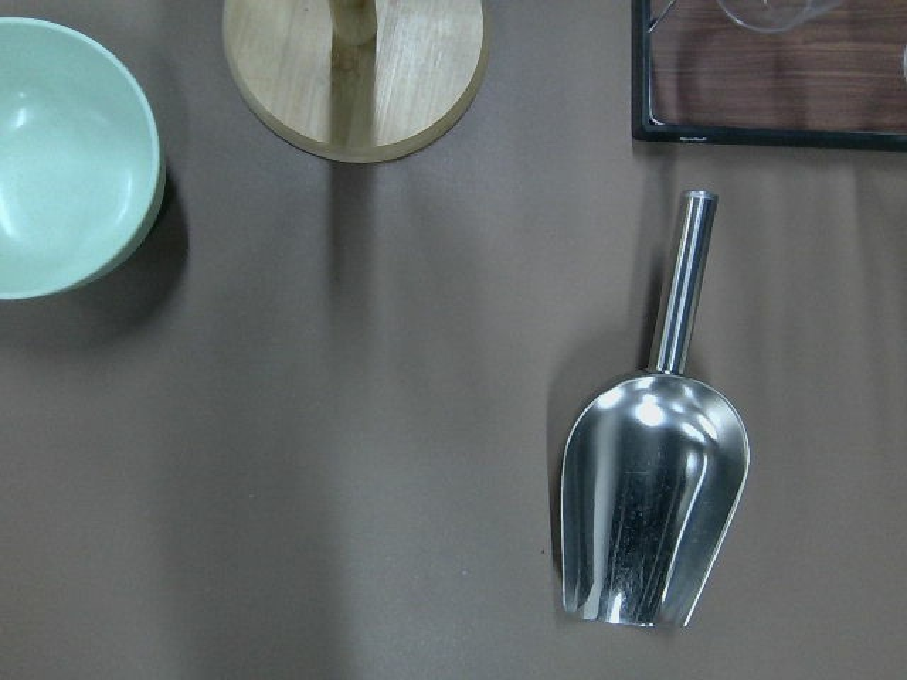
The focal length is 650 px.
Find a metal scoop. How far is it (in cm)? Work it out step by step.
Pixel: (656, 456)
Edge pixels: (606, 390), (748, 444)
Apparent size = √((748 - 606)² + (444 - 390)²) = 152 px
Real size ≈ 7.9 cm
Distance from the camera = focal length · real size / apparent size = 650 · 7.9 / 152 = 33.8 cm
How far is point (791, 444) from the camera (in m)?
0.385
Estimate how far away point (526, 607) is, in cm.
36.7
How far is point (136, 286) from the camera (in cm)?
36.1
